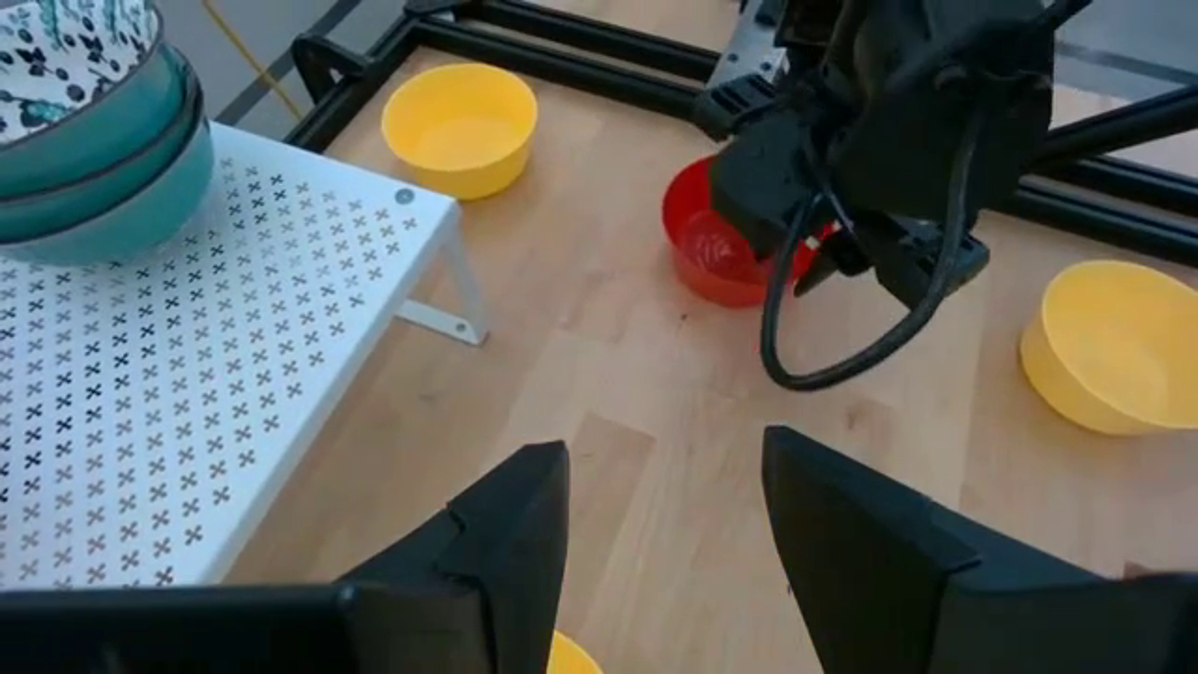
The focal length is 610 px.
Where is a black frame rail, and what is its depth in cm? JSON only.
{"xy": [1095, 193], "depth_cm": 48.8}
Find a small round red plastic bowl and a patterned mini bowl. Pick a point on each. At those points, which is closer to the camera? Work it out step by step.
Small round red plastic bowl: at (721, 272), depth ≈ 43.3 cm
Patterned mini bowl: at (88, 75), depth ≈ 28.4 cm
Depths: 28.4 < 43.3
Answer: patterned mini bowl
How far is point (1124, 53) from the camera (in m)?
1.85
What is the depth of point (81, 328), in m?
0.27
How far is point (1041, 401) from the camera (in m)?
0.41
